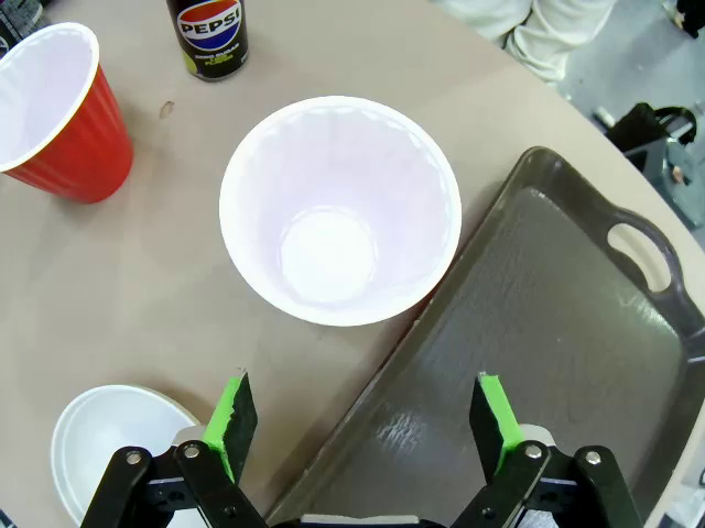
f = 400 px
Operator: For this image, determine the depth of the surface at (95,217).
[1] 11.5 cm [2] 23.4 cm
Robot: 2
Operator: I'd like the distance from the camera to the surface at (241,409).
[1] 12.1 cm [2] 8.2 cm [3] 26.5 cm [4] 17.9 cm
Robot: 1
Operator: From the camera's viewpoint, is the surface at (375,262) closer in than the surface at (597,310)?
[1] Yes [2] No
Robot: 1
